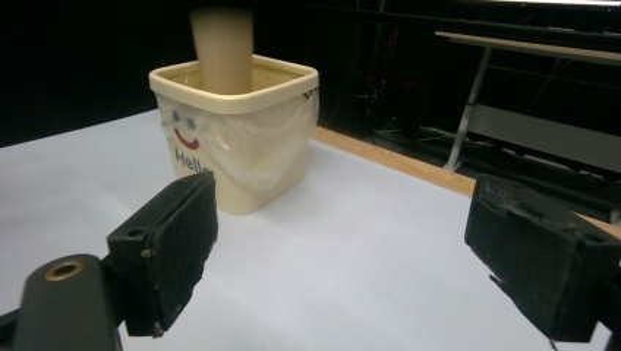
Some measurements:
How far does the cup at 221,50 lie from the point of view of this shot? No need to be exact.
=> Around 379 mm.
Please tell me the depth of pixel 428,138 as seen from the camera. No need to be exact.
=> Around 2171 mm.
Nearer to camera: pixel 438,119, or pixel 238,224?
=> Pixel 238,224.
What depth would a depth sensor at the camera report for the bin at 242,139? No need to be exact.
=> Around 328 mm.
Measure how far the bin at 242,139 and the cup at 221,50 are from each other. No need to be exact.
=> Around 129 mm.
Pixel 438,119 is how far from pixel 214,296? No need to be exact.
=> Around 2075 mm.
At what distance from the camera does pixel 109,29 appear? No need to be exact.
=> Around 714 mm.
